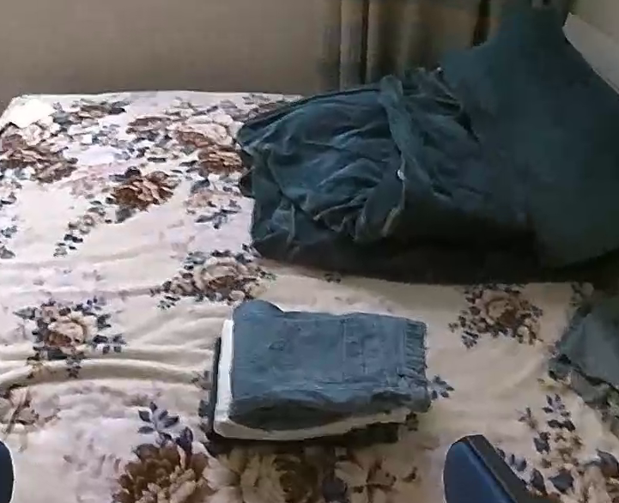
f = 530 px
camera depth of point (460, 253) = 109 centimeters
dist point (83, 222) to point (556, 409) = 110 centimeters
point (83, 222) camera depth = 116 centimeters
point (556, 409) distance from viewpoint = 87 centimeters
point (113, 263) camera distance = 106 centimeters
real distance point (97, 153) to point (280, 109) = 54 centimeters
viewer distance to point (343, 146) = 122 centimeters
